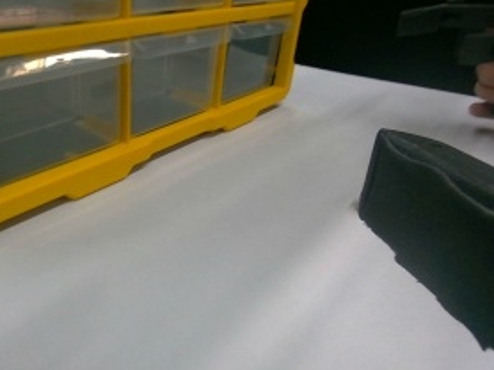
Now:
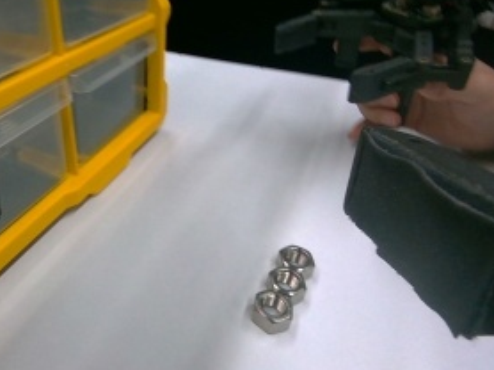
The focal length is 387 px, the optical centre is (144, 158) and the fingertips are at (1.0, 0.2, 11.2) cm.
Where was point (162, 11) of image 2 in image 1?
[301, 0]
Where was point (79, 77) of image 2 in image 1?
[237, 27]
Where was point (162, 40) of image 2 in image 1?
[297, 24]
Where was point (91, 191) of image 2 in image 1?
[225, 125]
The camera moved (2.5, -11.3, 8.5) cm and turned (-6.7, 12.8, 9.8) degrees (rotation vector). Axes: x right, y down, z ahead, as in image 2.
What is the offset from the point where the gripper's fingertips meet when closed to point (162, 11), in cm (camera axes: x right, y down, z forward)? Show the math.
Same point in image 1: (301, 0)
Lens distortion: small
With the camera's turn undone = (301, 0) rotated by (6.7, -12.8, -9.8) degrees = (181, -63)
Shift in y = -63 - 11 = -74 px
Pixels from centre = -63 - 158 = -221 px
Depth = (focal length * move down - pixels from centre * move ahead) / shift = (387 * (-11.3) - (-221) * 8.5) / (-74) = (-4373.1 - (-1878.5)) / (-74) = -2494.6 / (-74) = 33.7 cm
Right of the camera = (x - centre x) * depth / focal length = (162 - 144) * 33.7 / 387 = 1.6 cm
Down from the camera = (y - centre y) * depth / focal length = (11 - 158) * 33.7 / 387 = -12.8 cm
From the fingertips = (right, down, depth) - fingertips = (1.6, -12.8, 33.7) - (1.0, 0.2, 11.2) = (0.6, -13.0, 22.5) cm
Is that point where the fingertips would close? no
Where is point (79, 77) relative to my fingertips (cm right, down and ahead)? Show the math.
Same point in image 1: (237, 27)
Lens distortion: small
With the camera's turn undone = (237, 27) rotated by (6.7, -12.8, -9.8) degrees = (123, -29)
Shift in y = -29 - 77 = -106 px
Pixels from centre = -29 - 158 = -187 px
Depth = (focal length * move down - pixels from centre * move ahead) / shift = (387 * (-11.3) - (-187) * 8.5) / (-106) = (-4373.1 - (-1589.5)) / (-106) = -2783.6 / (-106) = 26.3 cm
Right of the camera = (x - centre x) * depth / focal length = (79 - 144) * 26.3 / 387 = -4.4 cm
Down from the camera = (y - centre y) * depth / focal length = (77 - 158) * 26.3 / 387 = -5.5 cm
From the fingertips = (right, down, depth) - fingertips = (-4.4, -5.5, 26.3) - (1.0, 0.2, 11.2) = (-5.4, -5.7, 15.1) cm
Is that point where the fingertips would close? no
